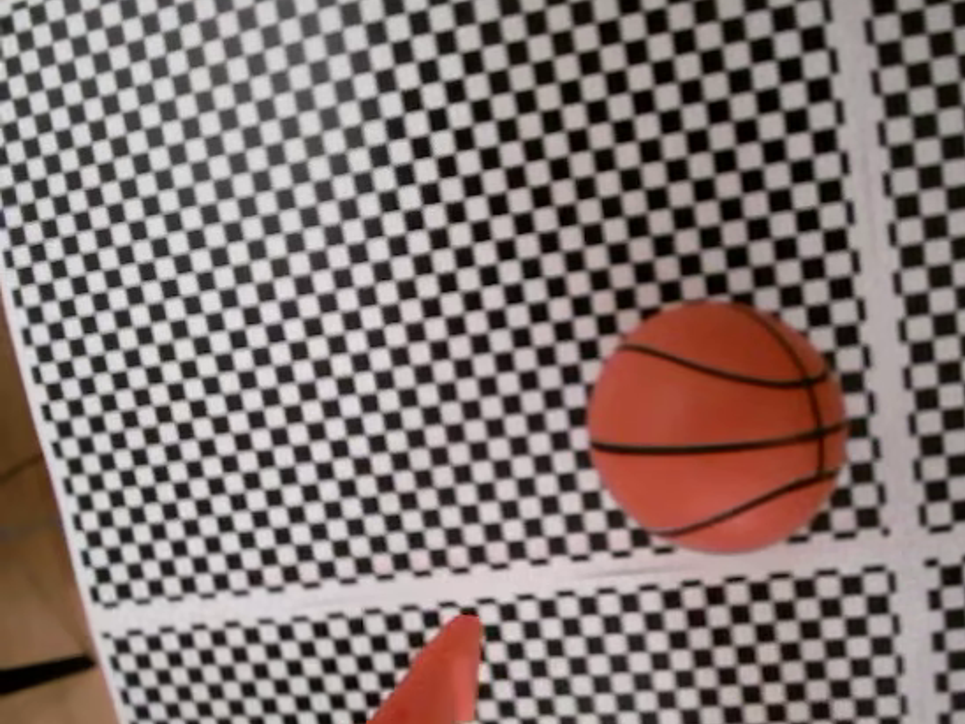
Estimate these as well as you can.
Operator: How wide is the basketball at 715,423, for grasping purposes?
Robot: 5.8 centimetres
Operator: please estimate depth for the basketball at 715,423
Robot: 13.0 centimetres
